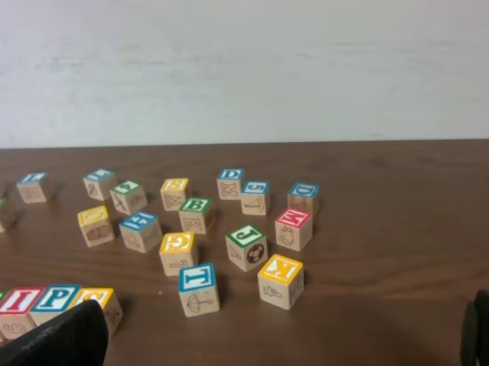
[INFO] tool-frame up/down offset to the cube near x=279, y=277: 11 cm down.
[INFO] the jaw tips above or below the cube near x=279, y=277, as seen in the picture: Below.
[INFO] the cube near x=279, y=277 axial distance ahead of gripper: 17 cm.
